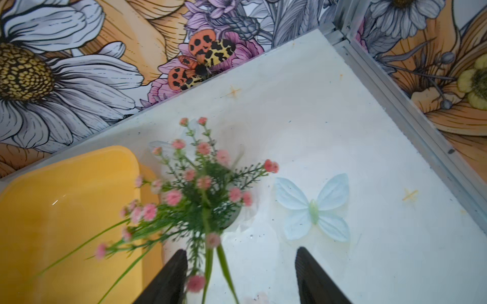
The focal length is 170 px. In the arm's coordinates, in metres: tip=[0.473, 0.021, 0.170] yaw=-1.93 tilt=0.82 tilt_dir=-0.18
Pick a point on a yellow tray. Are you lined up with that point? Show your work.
Yellow tray: at (66, 200)
Spot straight below the gripper: (261, 236)
Offset right in the picture ~ -0.359 m
Offset up in the picture ~ 0.051 m
Picture right, in the arm's axes = (cos(yaw), sin(yaw)) = (cos(-1.93), sin(-1.93)) = (-0.352, -0.936)
Picture up, in the arm's axes = (-sin(yaw), cos(yaw)) = (0.936, -0.352)
Move = offset right * picture right + offset up * picture up = -0.359 * (-0.352, -0.936) + 0.051 * (0.936, -0.352) = (0.174, 0.318) m
Target = tip + move = (0.473, 0.021) + (0.174, 0.318) = (0.647, 0.339) m
Distance to move = sqrt(0.174**2 + 0.318**2) = 0.362 m
Lined up (within 0.02 m)? 0.362 >= 0.02, so no
